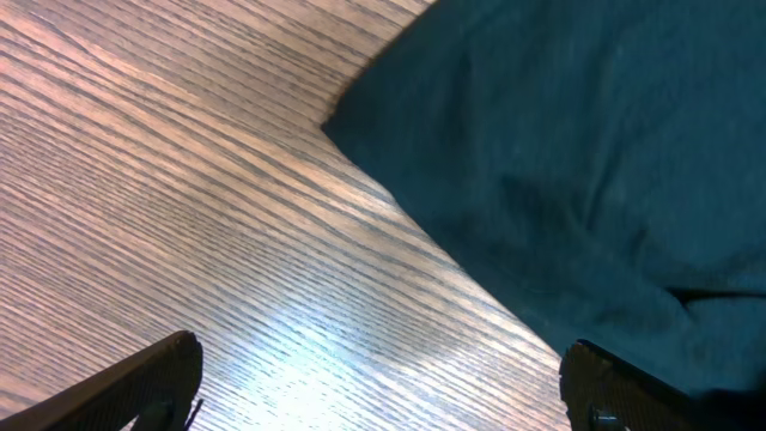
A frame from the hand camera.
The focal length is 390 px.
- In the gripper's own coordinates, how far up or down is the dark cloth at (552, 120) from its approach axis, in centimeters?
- Up 3.7 centimetres
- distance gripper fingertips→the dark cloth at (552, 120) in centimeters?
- Approx. 12.4 centimetres
